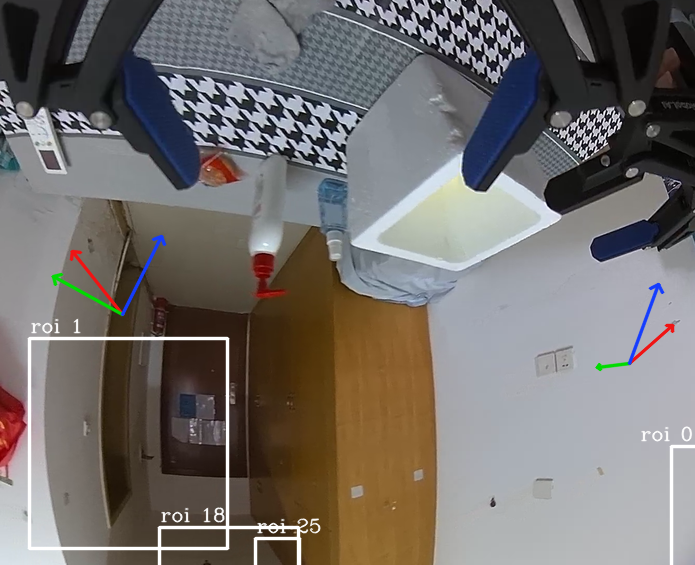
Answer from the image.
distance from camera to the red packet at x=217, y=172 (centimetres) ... 40.7
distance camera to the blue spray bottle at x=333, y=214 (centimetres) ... 46.7
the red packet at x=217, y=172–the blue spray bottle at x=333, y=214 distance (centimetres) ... 18.2
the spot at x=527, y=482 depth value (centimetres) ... 98.5
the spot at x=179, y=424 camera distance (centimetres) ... 301.3
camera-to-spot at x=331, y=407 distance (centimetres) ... 141.5
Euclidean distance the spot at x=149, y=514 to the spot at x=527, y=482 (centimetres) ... 365.2
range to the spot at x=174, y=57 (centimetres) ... 24.1
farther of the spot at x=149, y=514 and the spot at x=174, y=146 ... spot at x=149, y=514
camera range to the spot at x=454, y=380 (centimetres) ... 151.5
